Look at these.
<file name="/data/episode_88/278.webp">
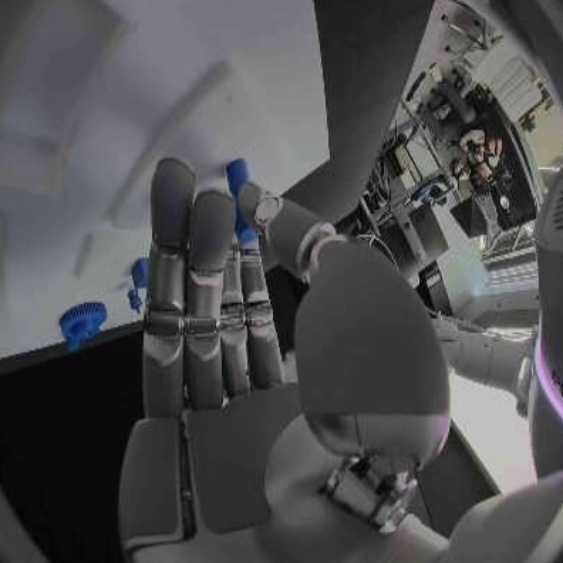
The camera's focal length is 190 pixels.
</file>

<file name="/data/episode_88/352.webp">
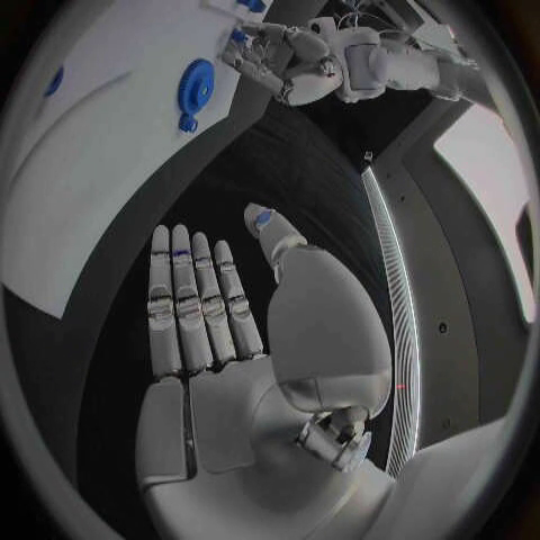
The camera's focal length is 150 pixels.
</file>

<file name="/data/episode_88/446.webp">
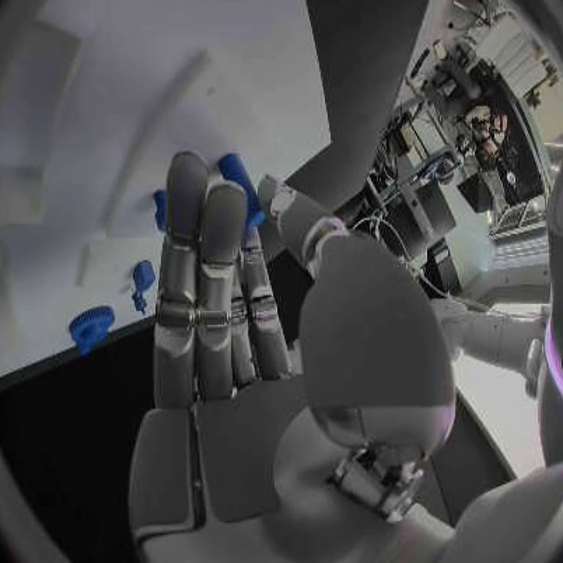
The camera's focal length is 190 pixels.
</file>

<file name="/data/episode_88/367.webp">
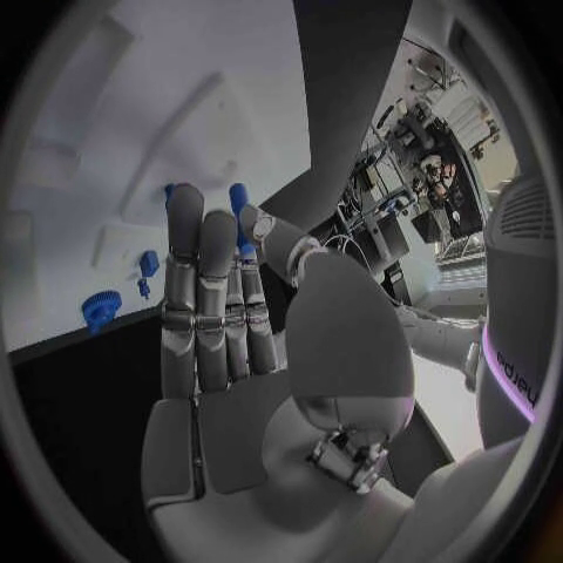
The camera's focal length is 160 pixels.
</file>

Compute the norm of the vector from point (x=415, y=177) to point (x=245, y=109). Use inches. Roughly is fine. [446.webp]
51

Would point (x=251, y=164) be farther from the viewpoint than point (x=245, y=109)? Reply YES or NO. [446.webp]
YES

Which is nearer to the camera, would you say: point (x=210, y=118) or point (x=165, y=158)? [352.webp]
point (x=165, y=158)

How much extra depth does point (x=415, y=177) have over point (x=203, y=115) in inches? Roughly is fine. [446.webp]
33

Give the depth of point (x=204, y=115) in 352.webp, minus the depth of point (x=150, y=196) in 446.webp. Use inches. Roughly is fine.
3

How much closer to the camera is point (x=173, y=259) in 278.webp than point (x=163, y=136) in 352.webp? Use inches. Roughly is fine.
2

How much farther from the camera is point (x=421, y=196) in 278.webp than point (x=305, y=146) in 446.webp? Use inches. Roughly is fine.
37

